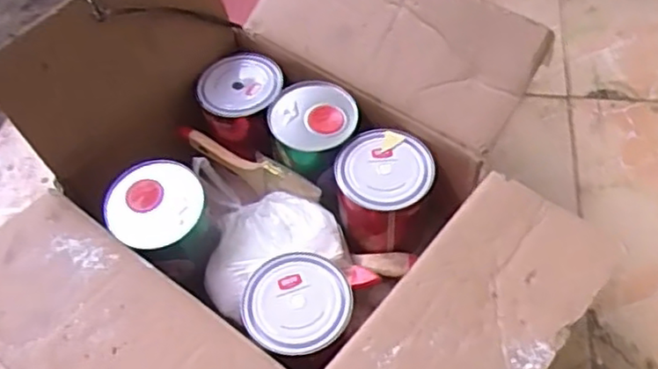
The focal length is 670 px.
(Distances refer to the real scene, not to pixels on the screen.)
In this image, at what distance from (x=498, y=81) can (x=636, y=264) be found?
0.28 metres

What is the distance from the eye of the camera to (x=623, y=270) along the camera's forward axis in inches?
30.21

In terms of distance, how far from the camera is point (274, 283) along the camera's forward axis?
0.65 metres

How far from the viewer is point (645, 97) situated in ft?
3.00

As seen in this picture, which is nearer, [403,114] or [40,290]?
[40,290]

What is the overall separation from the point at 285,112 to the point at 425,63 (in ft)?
0.54

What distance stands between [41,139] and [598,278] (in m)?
0.56

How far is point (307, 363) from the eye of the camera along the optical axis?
594 mm

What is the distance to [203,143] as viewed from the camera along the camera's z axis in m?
0.82

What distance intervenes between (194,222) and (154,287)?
87 mm

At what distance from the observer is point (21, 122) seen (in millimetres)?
679

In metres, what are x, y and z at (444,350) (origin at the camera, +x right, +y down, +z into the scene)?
(0.099, 0.143, 0.572)

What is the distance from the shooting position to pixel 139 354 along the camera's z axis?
0.58 meters

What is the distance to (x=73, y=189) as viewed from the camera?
0.71 metres

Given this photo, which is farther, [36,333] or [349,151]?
[349,151]

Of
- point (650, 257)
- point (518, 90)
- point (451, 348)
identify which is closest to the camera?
point (451, 348)

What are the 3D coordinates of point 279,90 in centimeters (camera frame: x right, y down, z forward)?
(-6.0, -11.4, 80.8)

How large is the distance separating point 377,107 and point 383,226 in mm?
136

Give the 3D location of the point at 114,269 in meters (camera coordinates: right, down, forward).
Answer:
(-0.206, 0.082, 0.640)

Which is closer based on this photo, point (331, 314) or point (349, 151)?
point (331, 314)

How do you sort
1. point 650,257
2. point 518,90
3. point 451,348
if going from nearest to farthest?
point 451,348 < point 518,90 < point 650,257

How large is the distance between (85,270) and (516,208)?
1.384ft

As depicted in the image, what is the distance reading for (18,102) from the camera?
672mm
